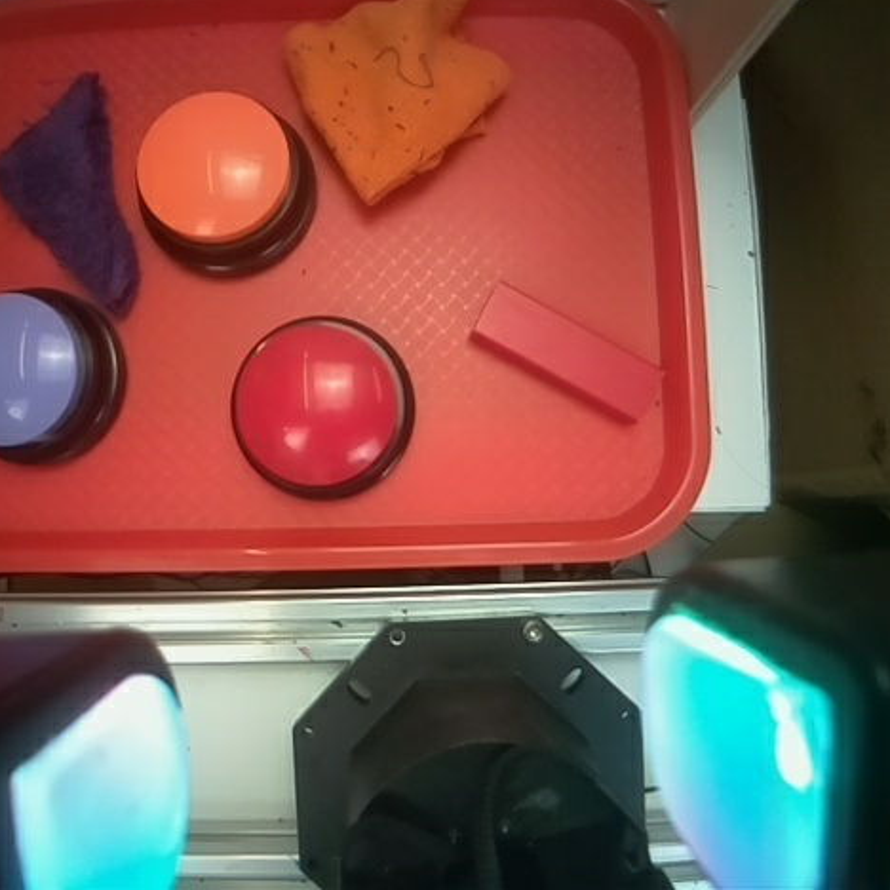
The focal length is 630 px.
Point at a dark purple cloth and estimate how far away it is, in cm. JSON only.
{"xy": [69, 177], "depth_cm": 30.7}
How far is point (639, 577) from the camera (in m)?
0.31
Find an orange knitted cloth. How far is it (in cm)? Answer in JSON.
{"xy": [396, 82], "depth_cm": 30.0}
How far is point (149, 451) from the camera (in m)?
0.31
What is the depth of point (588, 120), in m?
0.32
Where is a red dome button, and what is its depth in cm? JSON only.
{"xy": [320, 402], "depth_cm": 28.8}
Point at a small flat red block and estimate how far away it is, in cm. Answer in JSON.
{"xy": [565, 350], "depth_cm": 29.8}
